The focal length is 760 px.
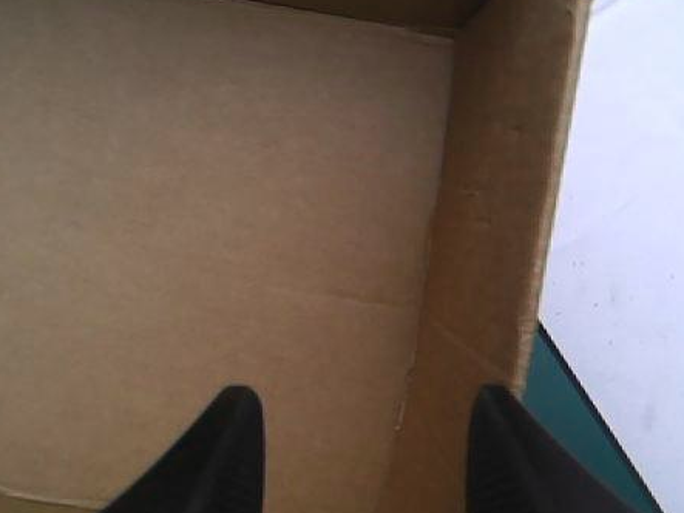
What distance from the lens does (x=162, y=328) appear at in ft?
0.788

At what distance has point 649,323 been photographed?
0.926 feet

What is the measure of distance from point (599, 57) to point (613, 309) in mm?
93

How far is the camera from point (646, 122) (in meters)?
0.280

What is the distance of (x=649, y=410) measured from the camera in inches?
11.13

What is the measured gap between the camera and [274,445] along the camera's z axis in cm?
24.3

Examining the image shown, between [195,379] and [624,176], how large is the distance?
0.170m

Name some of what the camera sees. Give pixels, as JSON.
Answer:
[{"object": "raised side wall", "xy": [502, 169]}]

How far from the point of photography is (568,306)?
28.1 cm

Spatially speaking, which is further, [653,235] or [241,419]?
[653,235]

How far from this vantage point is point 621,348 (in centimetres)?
28.2

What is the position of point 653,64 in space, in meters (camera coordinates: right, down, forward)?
(0.115, -0.071, 0.280)

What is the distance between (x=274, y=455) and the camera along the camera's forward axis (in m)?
0.243

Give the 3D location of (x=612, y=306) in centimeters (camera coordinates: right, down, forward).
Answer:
(10.0, 1.9, 28.2)

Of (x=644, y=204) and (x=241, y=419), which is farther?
(x=644, y=204)

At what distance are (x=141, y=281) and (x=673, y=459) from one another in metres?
0.202

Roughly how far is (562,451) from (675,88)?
8.81 inches
